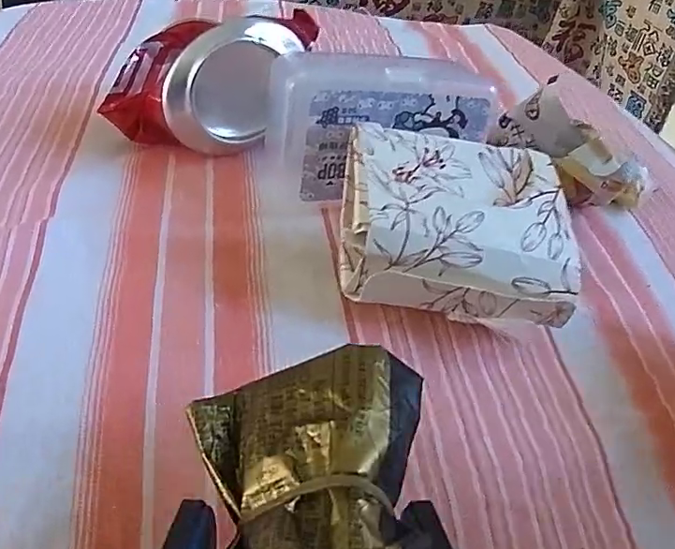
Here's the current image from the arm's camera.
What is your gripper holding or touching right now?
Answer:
A gold foil bag
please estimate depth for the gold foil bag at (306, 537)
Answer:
approx. 3.5 inches
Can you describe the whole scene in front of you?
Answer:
A bed or table covered with a pink, white and orange striped cloth holds several pieces of packaging, including a red wrapper, a silver can, a clear plastic container, a white floral-patterned packet and a crumpled wrapper. A gold foil bag with a band around it is at the front, between two dark gripper tips. Patterned fabric with Chinese characters is visible in the background.
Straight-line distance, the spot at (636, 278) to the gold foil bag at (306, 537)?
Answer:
approx. 9.3 inches
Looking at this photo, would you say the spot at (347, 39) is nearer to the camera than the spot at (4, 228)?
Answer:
no
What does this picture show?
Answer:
It shows a gold foil bag at the gripper, with a can, a plastic container and assorted packaging on a striped cloth behind it.
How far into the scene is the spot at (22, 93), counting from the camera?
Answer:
approx. 10.8 inches
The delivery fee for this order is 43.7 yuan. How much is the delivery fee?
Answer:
43.7 yuan
